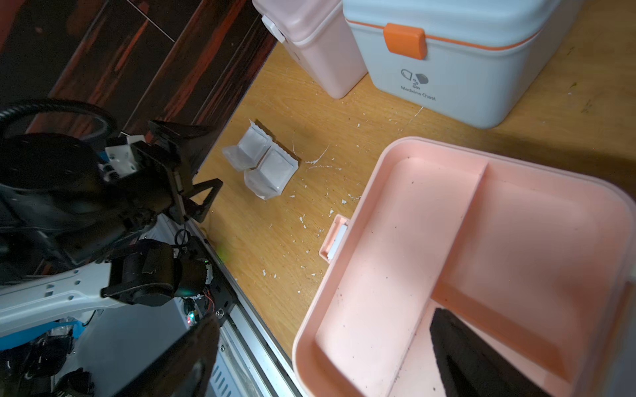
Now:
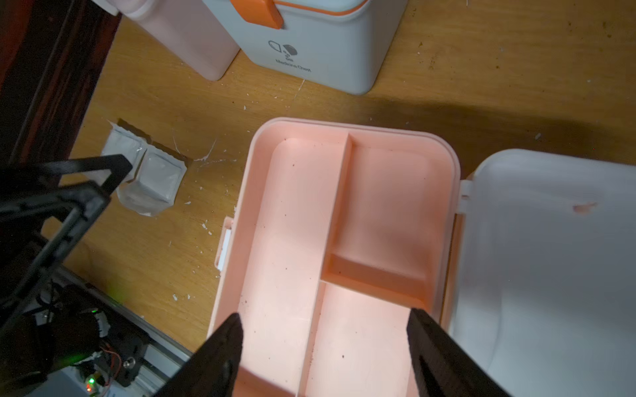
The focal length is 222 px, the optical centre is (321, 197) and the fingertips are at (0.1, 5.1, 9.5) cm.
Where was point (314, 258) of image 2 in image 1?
[422, 277]
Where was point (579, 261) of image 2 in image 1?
out of view
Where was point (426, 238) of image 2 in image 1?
[568, 298]
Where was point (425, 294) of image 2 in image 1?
[561, 365]
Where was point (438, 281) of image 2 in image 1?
[586, 357]
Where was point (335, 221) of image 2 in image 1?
[455, 248]
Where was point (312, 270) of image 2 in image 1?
[417, 288]
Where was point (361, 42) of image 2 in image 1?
[506, 77]
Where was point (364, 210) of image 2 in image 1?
[485, 246]
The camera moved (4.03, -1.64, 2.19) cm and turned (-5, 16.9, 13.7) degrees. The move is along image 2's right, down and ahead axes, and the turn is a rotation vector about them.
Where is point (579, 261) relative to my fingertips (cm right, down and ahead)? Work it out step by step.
In image 1: out of view, so can't triangulate
Depth by eye ≈ 14.8 cm
Right of the camera ≈ 17.2 cm
Down from the camera ≈ 4.0 cm
From the fingertips = (right, down, depth) − fingertips = (17.2, 4.0, 14.8) − (0.1, 5.1, 9.5) = (17.1, -1.1, 5.3) cm
Between the fingers? no
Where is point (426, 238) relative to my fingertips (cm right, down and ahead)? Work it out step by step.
In image 1: (568, 298)
Lens distortion: small
With the camera's turn undone = (568, 298) rotated by (5, -16.9, -13.7) degrees = (462, 217)
Shift in x = 462 − 426 = 36 px
Pixels from centre = 462 − 321 = 141 px
Depth = (focal length × move right − pixels from centre × move ahead) / shift = (222 × 4.03 − 141 × 2.19) / 36 = (894.66 − 308.79) / 36 = 585.87 / 36 = 16.3 cm
Right of the camera ≈ 7.7 cm
Down from the camera ≈ 2.8 cm
From the fingertips = (right, down, depth) − fingertips = (7.7, 2.8, 16.3) − (0.1, 5.1, 9.5) = (7.6, -2.3, 6.8) cm
Between the fingers? no
